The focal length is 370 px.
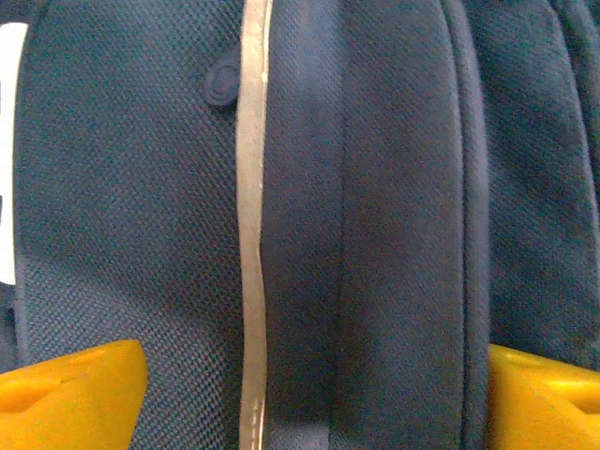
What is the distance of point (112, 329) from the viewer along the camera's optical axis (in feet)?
0.360

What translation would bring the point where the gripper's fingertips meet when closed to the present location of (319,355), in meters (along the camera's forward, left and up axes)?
(-0.003, -0.004, 0.003)

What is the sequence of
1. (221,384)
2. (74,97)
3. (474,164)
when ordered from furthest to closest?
(74,97)
(221,384)
(474,164)

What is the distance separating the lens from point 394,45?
0.079 meters

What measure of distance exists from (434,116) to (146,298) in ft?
0.289

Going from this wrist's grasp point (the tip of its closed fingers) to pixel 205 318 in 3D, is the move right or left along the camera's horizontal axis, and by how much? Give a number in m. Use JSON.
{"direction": "left", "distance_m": 0.026}

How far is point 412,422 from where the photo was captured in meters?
0.075

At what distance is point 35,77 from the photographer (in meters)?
0.127

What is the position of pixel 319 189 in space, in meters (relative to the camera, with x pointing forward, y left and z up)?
(0.087, -0.005, 0.009)

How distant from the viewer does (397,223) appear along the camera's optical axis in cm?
7.9

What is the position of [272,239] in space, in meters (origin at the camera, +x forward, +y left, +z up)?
(0.085, 0.006, -0.003)

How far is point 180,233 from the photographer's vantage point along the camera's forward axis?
0.101 meters

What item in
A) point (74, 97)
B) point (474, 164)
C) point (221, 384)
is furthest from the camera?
point (74, 97)

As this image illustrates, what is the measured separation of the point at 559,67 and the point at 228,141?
2.96 inches

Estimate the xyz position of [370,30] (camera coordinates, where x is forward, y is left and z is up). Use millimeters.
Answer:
(82, -16, 44)

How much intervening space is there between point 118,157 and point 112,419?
0.232 ft

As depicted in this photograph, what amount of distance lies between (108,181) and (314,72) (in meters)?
0.070

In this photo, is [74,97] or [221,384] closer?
[221,384]

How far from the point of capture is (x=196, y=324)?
0.099 meters

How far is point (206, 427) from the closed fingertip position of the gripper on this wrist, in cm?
3.1

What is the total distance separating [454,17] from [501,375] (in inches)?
2.94

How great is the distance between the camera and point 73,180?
0.116 metres

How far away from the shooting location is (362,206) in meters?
0.084

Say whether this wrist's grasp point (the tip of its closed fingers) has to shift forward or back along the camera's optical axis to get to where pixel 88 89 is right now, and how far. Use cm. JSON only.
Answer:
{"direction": "forward", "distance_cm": 2.3}

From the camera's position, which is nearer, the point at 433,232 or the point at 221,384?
the point at 433,232

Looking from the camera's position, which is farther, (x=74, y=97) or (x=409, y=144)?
(x=74, y=97)

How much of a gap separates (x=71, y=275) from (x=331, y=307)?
0.083 meters
